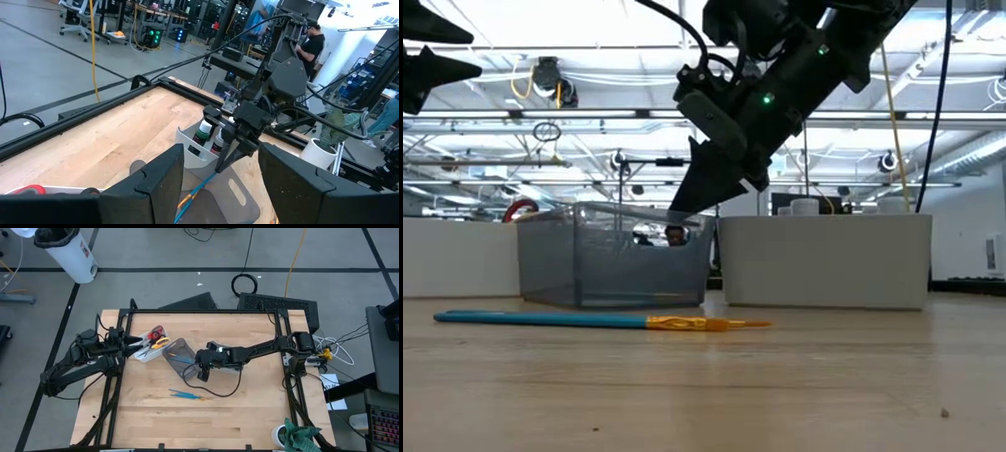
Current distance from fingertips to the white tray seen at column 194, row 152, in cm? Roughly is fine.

34 centimetres

